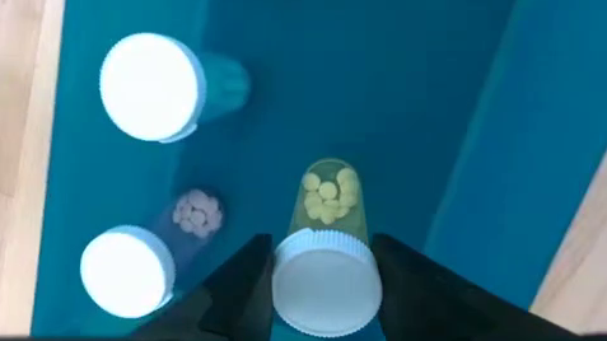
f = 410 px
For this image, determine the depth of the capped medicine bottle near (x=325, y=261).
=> 0.093 meters.
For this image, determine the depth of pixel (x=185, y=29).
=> 0.154 meters.
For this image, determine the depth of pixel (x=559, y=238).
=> 0.093 meters.
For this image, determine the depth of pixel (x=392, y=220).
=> 0.164 meters.
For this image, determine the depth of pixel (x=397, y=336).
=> 0.087 meters.
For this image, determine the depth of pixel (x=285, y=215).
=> 0.169 meters.
